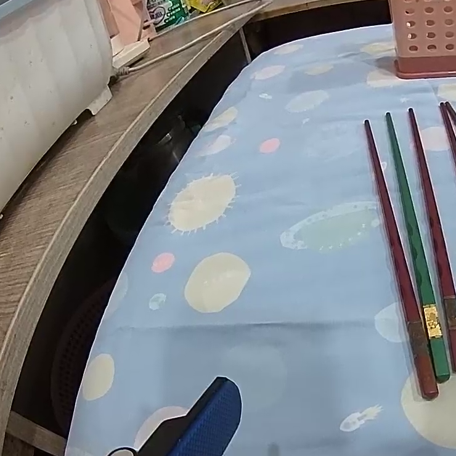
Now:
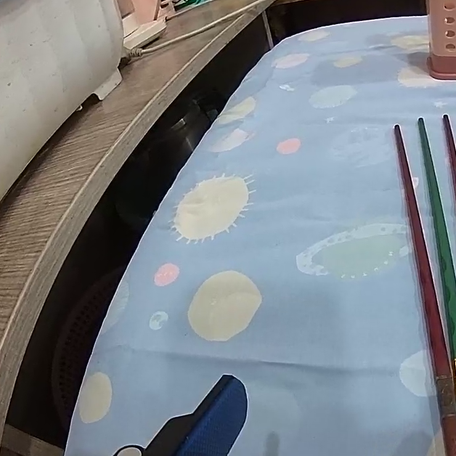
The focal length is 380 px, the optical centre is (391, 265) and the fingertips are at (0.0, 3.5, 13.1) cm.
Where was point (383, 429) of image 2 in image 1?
[362, 372]
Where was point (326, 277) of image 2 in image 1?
[306, 250]
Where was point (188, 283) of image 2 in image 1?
[183, 267]
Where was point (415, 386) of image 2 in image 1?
[389, 333]
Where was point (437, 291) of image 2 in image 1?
[406, 251]
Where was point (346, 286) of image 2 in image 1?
[324, 256]
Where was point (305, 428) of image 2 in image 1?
[291, 380]
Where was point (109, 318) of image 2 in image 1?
[111, 306]
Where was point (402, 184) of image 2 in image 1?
[372, 168]
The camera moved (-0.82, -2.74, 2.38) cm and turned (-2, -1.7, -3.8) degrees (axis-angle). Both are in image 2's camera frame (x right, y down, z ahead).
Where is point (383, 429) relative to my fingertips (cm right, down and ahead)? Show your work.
In image 1: (362, 372)
Lens distortion: too large to triangulate
Depth by eye: about 15.6 cm
Right of the camera: about -0.3 cm
Down from the camera: about 7.2 cm
From the fingertips = (right, down, depth) - fingertips = (-0.3, 7.2, 15.6) - (0.0, 3.5, 13.1) = (-0.3, 3.7, 2.5) cm
Between the fingers? no
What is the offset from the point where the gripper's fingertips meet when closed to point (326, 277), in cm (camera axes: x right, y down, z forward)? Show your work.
In image 1: (306, 250)
Lens distortion: small
Without the rotation = (306, 250) rotated by (2, 1.7, 3.8) degrees = (319, 232)
Shift in y = 232 - 277 = -45 px
Pixels from centre = 232 - 265 = -33 px
Depth = (focal length * move down - pixels from centre * move ahead) / shift = (380 * (-2.74) - (-33) * 2.38) / (-45) = (-1041.2 - (-78.54)) / (-45) = -962.66 / (-45) = 21.4 cm
Right of the camera = (x - centre x) * depth / focal length = (326 - 391) * 21.4 / 380 = -3.7 cm
Down from the camera = (y - centre y) * depth / focal length = (277 - 265) * 21.4 / 380 = 0.7 cm
From the fingertips = (right, down, depth) - fingertips = (-3.7, 0.7, 21.4) - (0.0, 3.5, 13.1) = (-3.7, -2.8, 8.3) cm
Between the fingers? no
